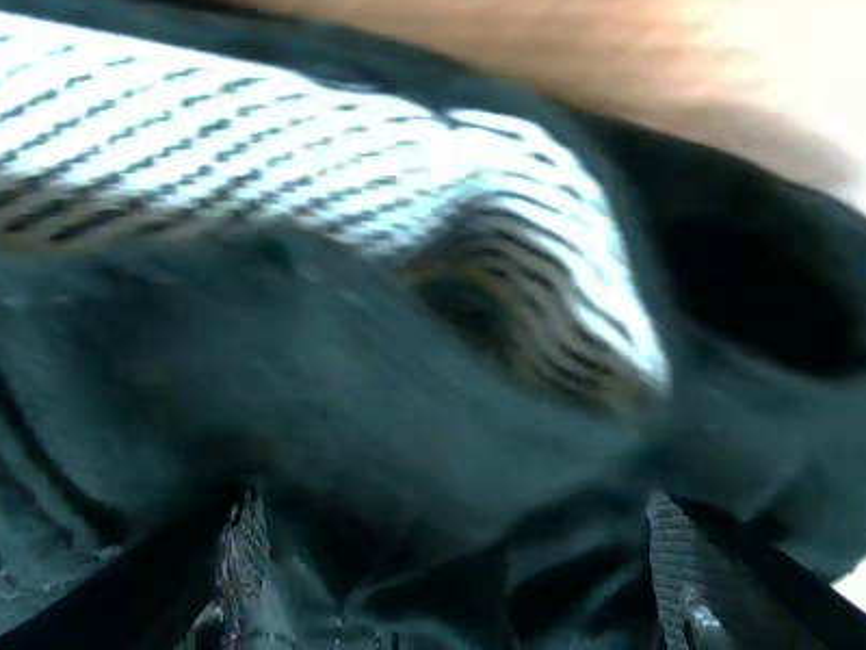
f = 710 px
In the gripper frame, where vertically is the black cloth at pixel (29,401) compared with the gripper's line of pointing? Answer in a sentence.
The gripper's vertical error to the black cloth at pixel (29,401), expressed in its own frame, is 0.019 m up.
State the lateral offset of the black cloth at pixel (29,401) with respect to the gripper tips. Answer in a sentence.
The left-right offset of the black cloth at pixel (29,401) with respect to the end effector is 0.053 m left.
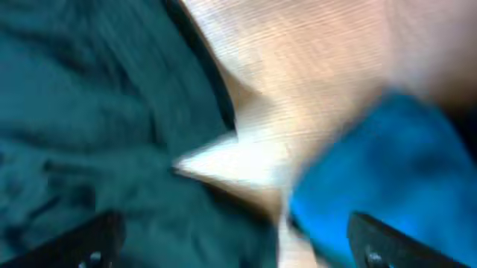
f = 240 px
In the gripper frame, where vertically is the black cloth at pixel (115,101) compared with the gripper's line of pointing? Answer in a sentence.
The gripper's vertical error to the black cloth at pixel (115,101), expressed in its own frame, is 0.009 m up.
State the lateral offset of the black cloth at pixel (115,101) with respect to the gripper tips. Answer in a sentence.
The left-right offset of the black cloth at pixel (115,101) with respect to the end effector is 0.106 m left.
